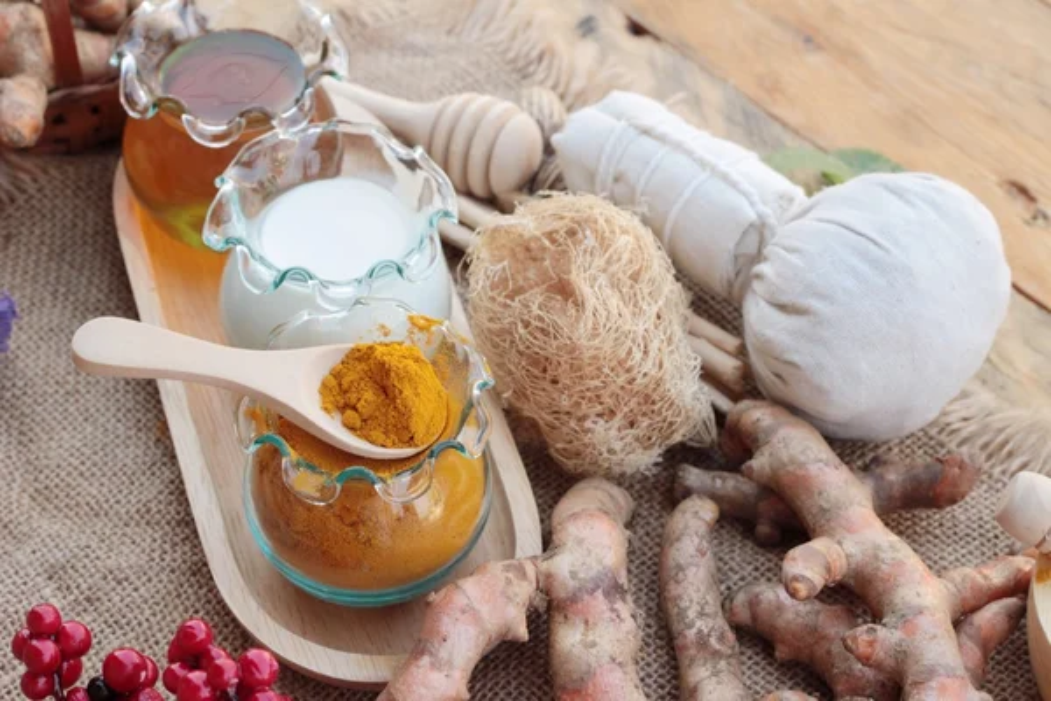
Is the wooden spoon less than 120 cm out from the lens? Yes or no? yes
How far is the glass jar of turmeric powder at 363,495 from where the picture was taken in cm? 64.5 cm
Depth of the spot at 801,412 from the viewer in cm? 73.4 cm
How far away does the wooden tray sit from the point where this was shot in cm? 71.7 cm
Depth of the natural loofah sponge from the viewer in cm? 70.4 cm
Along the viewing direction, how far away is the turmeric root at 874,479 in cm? 71.9 cm
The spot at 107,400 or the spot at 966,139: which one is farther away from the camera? the spot at 966,139
